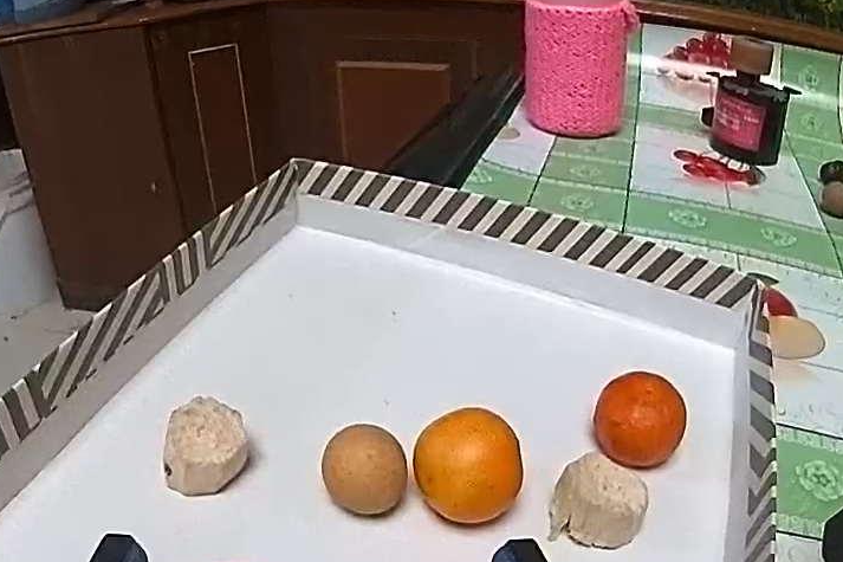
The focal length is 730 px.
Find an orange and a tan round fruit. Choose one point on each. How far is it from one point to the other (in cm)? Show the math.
Orange: at (466, 458), depth: about 20.4 cm
Tan round fruit: at (361, 464), depth: about 21.3 cm
Gap across the image: about 3.0 cm
Depth gap = 21.3 - 20.4 = 0.9 cm
Straight-line distance = sqrt(gap across the image^2 + depth gap^2) = sqrt(3.0^2 + 0.9^2) = 3.1 cm
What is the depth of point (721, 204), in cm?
40.2
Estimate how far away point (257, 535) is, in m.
0.218
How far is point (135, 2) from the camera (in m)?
1.329
